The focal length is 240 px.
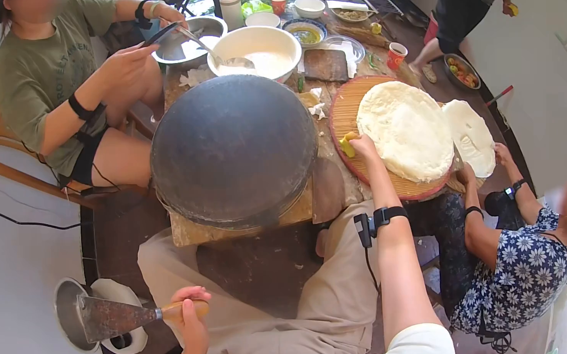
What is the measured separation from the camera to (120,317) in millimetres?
214

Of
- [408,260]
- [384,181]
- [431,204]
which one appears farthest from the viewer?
[431,204]

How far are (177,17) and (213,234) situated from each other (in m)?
0.659

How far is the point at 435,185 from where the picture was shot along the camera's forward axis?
0.589 meters

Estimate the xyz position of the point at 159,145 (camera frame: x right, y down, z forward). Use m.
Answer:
(-0.276, -0.071, 0.476)

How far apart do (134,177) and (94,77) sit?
1.263 feet

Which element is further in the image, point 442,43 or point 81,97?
point 442,43

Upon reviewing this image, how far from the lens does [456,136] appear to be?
0.743 metres

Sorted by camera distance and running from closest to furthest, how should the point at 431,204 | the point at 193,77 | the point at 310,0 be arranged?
the point at 431,204 < the point at 193,77 < the point at 310,0

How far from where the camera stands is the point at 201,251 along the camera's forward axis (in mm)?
939

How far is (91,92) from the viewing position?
1.127 feet

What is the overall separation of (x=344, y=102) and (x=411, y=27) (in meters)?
1.719

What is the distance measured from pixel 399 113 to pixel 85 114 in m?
0.833

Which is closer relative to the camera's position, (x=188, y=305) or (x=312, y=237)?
(x=188, y=305)

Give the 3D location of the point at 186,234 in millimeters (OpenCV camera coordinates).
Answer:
(-241, 145, 544)

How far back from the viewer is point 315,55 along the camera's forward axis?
2.478 feet

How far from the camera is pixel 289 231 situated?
38.36 inches

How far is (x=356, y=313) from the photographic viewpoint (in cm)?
41.6

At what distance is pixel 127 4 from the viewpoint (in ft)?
1.615

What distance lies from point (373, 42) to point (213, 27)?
24.25 inches

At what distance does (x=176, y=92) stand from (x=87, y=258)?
2.776 feet

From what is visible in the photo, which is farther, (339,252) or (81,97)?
(339,252)

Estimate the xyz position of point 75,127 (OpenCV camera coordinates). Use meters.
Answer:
(-0.433, -0.104, 0.345)
